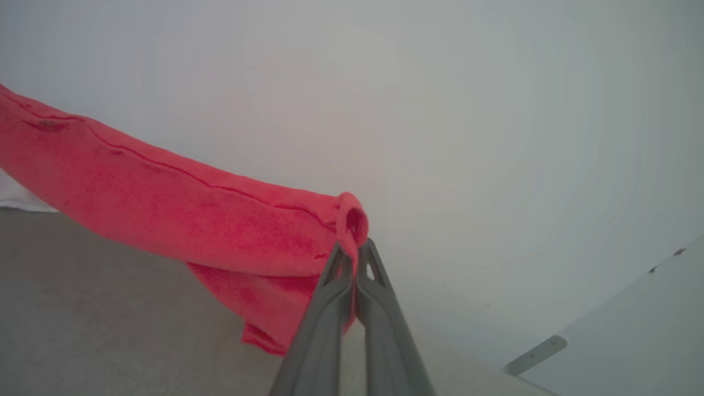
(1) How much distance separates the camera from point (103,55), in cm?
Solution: I'd say 36.0 centimeters.
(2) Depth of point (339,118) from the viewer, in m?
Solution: Estimated at 0.313 meters.
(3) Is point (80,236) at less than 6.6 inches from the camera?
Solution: no
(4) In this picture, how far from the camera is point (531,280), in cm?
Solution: Approximately 35.4 centimeters.
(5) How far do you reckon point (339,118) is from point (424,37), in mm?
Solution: My estimate is 119 millimeters.
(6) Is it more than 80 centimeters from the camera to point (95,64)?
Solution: no
